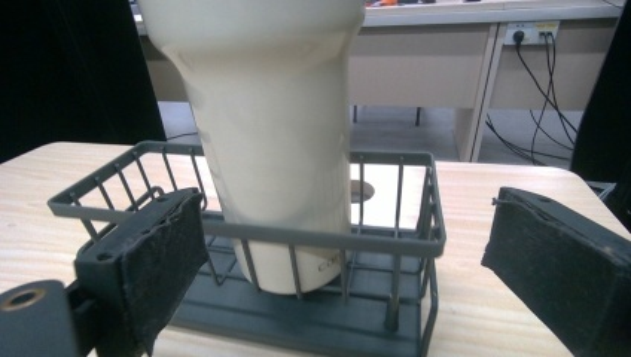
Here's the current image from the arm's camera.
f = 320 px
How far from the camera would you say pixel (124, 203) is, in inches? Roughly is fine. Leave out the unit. 15
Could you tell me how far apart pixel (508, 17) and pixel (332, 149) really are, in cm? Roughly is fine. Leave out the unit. 138
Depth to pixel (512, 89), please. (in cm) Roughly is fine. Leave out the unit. 133
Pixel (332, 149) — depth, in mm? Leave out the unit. 156
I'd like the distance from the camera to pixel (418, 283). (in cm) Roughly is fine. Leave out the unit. 22
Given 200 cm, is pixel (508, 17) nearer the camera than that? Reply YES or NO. YES
